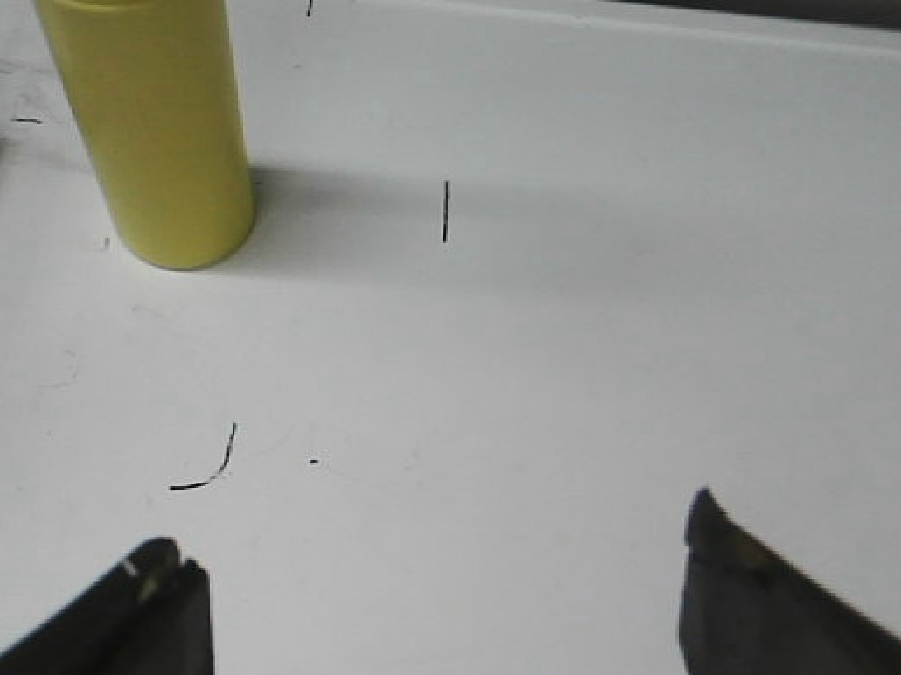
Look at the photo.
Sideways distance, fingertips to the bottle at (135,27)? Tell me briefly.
9.5 cm to the left or so.
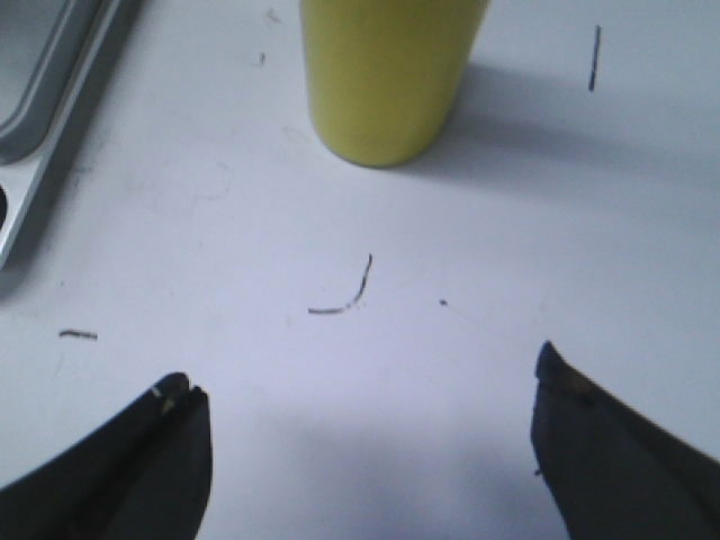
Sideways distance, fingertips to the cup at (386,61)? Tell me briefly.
0.6 cm to the right or so.
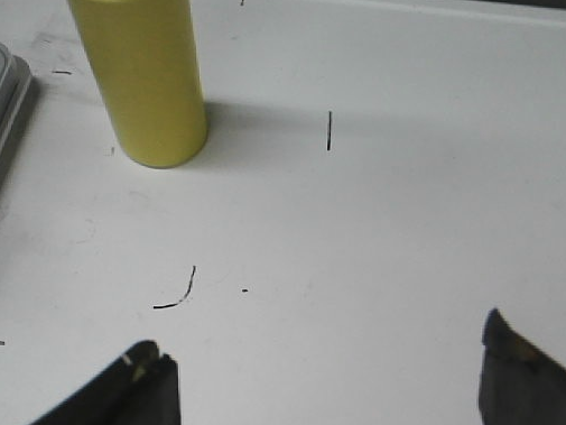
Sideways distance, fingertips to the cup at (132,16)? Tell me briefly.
9.5 cm to the left or so.
